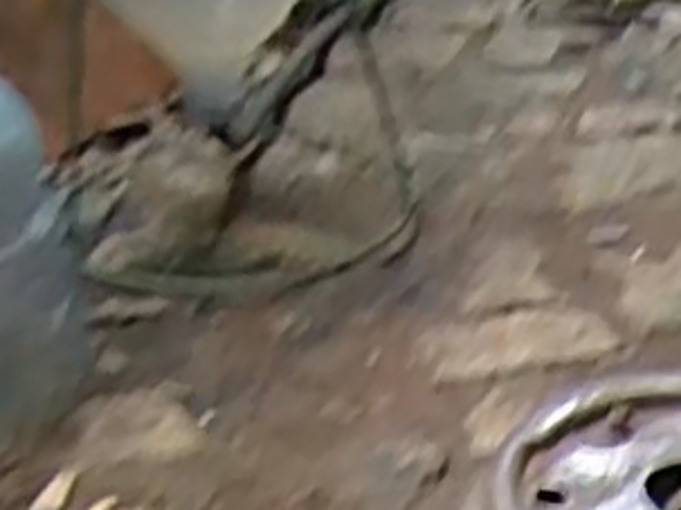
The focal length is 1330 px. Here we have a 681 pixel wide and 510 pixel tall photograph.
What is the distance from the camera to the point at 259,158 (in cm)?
135.5

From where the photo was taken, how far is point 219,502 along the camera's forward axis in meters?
0.96

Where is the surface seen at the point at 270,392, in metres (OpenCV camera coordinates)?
(-0.051, 0.105, 1.043)

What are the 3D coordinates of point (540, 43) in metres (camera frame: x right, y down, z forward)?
(0.234, -0.246, 1.568)

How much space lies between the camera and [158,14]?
1105mm

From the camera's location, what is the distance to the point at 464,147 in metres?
1.35

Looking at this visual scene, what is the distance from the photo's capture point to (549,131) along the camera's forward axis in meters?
1.45

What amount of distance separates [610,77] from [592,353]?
1.703 feet

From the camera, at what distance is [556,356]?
109.3cm

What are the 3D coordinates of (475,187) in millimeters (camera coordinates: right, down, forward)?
(130, -65, 1295)

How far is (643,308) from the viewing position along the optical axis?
1.16 meters

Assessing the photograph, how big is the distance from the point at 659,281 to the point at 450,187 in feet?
0.74

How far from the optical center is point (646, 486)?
0.90 metres

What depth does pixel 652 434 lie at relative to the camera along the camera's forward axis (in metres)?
0.96
